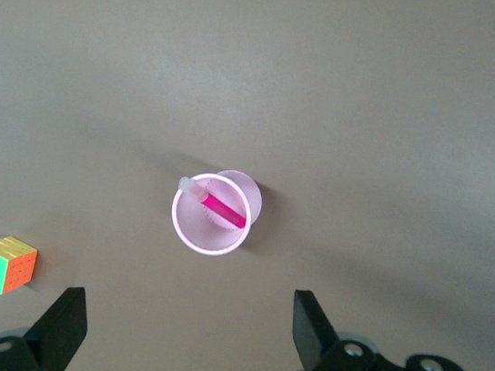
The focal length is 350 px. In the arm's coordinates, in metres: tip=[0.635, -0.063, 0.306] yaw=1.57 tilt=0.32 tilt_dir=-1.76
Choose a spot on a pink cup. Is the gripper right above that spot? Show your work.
Pink cup: pixel (202, 228)
Spot straight below the gripper: (277, 218)
Offset right in the image ≈ -0.088 m
Offset up in the image ≈ -0.010 m
Image right, in the arm's axes = (cos(yaw), sin(yaw)) = (cos(1.57), sin(1.57)) = (0.001, 1.000)
Image up, in the arm's axes = (-sin(yaw), cos(yaw)) = (-1.000, 0.001)
Move = offset right · image right + offset up · image up = -0.088 · (0.001, 1.000) + (-0.010) · (-1.000, 0.001) = (0.010, -0.088) m
Target = tip + move = (0.635, -0.063) + (0.010, -0.088) = (0.645, -0.151) m
Distance to move = √(0.010² + (-0.088)²) = 0.089 m
Lined up (within 0.02 m)? 0.089 ≥ 0.02, so no
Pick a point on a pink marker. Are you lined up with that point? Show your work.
Pink marker: pixel (187, 186)
Spot straight below the gripper: (277, 218)
Offset right in the image ≈ -0.079 m
Offset up in the image ≈ 0.047 m
Image right, in the arm's axes = (cos(yaw), sin(yaw)) = (cos(1.57), sin(1.57)) = (0.001, 1.000)
Image up, in the arm's axes = (-sin(yaw), cos(yaw)) = (-1.000, 0.001)
Move = offset right · image right + offset up · image up = -0.079 · (0.001, 1.000) + 0.047 · (-1.000, 0.001) = (-0.047, -0.079) m
Target = tip + move = (0.635, -0.063) + (-0.047, -0.079) = (0.588, -0.142) m
Distance to move = √((-0.047)² + (-0.079)²) = 0.092 m
Lined up (within 0.02 m)? 0.092 ≥ 0.02, so no
